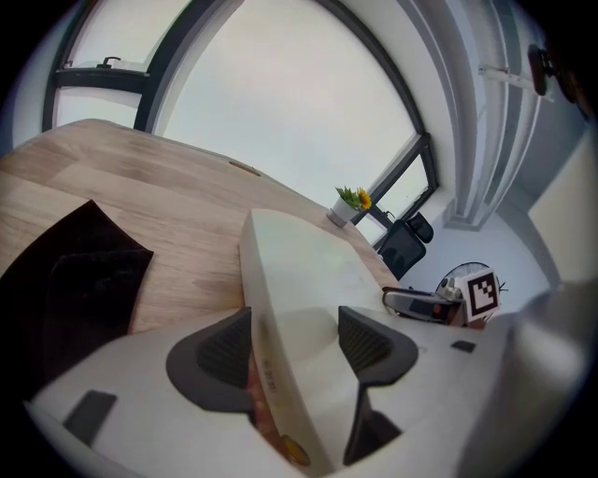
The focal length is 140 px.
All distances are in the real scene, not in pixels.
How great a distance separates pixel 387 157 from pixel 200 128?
137.3cm

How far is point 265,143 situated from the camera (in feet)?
2.374

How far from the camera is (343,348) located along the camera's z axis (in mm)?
78

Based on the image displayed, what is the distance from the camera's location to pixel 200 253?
146mm

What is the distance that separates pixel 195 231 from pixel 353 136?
109.4cm

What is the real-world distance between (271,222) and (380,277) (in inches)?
19.17

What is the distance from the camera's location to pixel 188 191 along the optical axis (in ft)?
0.672

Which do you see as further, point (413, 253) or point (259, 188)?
point (413, 253)

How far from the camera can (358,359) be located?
0.199 feet

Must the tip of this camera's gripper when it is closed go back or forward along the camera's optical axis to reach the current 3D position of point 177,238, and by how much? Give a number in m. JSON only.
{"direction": "forward", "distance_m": 0.029}

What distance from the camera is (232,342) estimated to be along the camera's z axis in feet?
0.199

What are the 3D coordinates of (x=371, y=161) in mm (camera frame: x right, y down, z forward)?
(605, -629, 1006)

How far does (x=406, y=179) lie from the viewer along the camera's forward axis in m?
1.211

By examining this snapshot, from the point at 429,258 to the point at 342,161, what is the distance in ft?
7.481

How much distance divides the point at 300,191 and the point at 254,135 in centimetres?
49.7

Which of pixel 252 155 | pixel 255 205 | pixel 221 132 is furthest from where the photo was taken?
pixel 252 155

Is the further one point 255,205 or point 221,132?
point 221,132

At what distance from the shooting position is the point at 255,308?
0.104 metres

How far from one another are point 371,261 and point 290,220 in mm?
489

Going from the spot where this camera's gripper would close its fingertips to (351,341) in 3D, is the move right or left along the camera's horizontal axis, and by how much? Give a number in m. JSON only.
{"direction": "right", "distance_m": 0.024}

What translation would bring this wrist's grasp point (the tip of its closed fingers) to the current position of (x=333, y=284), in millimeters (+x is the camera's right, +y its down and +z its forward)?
(25, -10, 18)

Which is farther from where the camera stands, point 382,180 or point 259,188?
point 382,180

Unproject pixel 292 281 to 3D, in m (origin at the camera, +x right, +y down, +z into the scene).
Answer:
(-0.004, 0.034, 0.109)

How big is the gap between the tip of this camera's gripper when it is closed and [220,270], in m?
0.105

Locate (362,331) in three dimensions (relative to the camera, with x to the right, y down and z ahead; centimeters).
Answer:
(3.4, 4.9, 6.3)

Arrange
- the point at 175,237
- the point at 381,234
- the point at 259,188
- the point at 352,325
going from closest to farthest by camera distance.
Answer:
the point at 352,325
the point at 175,237
the point at 259,188
the point at 381,234

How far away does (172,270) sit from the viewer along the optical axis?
111 millimetres
